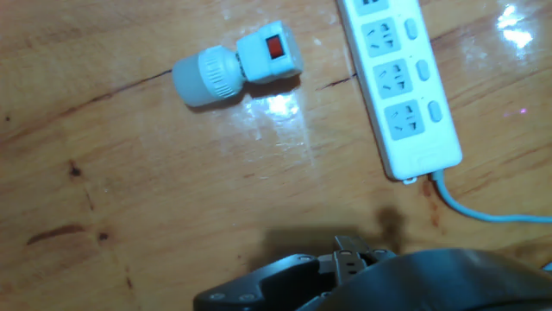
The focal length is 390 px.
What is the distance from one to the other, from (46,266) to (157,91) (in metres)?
0.219

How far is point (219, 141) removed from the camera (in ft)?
1.362

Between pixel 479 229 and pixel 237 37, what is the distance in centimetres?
33.0

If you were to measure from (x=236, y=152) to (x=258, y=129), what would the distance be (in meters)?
0.034

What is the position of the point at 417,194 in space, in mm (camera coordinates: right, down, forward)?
(145, 40, 419)

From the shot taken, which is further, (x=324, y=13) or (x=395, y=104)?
(x=324, y=13)

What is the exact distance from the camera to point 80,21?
412 mm

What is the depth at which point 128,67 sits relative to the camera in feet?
1.356

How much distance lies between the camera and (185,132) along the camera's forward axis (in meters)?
0.415

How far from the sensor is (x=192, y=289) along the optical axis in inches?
16.35

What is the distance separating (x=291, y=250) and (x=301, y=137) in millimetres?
121

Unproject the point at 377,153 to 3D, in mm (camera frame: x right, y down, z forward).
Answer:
(103, -4, 418)

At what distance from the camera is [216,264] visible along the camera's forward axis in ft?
1.363

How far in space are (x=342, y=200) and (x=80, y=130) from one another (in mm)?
287

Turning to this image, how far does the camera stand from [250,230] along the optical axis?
0.416m

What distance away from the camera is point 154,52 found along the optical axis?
1.357 ft

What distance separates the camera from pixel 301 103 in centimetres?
41.6

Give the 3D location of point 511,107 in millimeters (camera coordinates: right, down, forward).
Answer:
(246, -53, 420)

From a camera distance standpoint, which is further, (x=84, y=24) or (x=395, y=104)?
(x=84, y=24)
